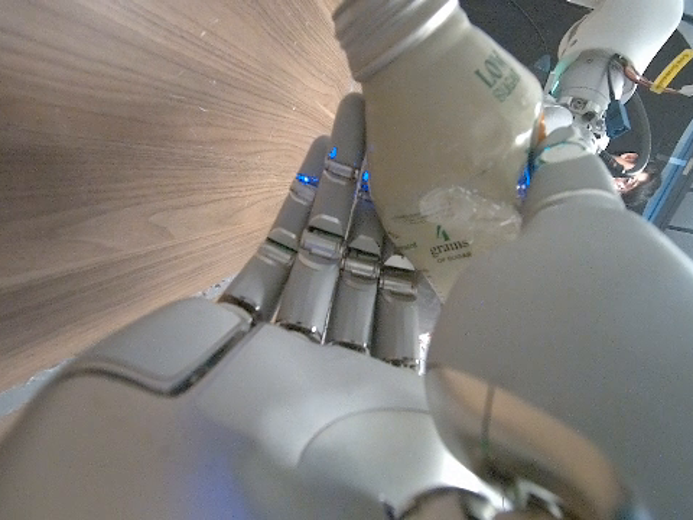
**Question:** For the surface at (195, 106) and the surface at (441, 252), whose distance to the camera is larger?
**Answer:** surface at (195, 106)

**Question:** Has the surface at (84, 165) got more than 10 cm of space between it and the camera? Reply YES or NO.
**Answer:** YES.

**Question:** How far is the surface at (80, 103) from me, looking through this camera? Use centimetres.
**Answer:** 17.6

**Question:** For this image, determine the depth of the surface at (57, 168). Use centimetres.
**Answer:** 18.1

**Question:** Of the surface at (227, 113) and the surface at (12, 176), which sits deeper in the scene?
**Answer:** surface at (227, 113)

